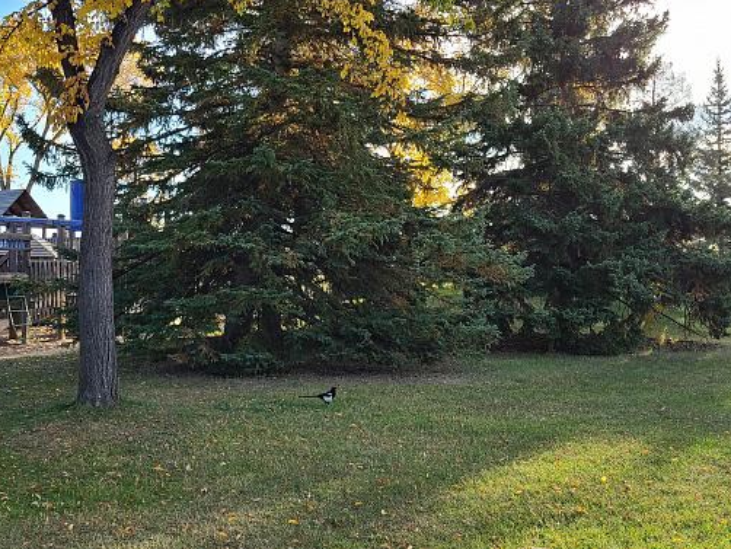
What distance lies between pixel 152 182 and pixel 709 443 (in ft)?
27.7

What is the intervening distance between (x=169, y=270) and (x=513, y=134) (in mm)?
7290

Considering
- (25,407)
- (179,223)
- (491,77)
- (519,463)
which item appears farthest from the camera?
(491,77)

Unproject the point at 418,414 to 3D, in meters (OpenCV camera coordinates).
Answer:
(0.56, 1.51, 8.17)

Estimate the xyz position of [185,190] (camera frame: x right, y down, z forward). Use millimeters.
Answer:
(-2790, -1312, 11043)

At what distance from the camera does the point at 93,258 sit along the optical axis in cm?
783

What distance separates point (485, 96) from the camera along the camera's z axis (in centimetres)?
1251

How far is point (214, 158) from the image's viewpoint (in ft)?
36.3

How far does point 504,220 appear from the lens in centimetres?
1419

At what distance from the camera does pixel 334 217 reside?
1027 centimetres

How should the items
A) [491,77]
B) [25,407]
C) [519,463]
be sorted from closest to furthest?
1. [519,463]
2. [25,407]
3. [491,77]

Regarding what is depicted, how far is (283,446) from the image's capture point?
6.62 m

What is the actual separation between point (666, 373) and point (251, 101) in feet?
24.7

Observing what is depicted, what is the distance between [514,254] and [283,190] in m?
5.20

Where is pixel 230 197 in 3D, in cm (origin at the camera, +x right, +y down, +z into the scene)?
(-207, -119, 1099)

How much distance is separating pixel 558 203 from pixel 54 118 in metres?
9.51

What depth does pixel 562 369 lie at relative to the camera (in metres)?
12.1

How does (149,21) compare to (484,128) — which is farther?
(484,128)

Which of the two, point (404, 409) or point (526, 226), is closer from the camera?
point (404, 409)

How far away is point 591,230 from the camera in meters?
14.0

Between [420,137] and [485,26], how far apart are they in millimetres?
2996

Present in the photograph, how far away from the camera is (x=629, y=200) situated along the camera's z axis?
47.1 ft

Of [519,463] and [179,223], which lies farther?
[179,223]
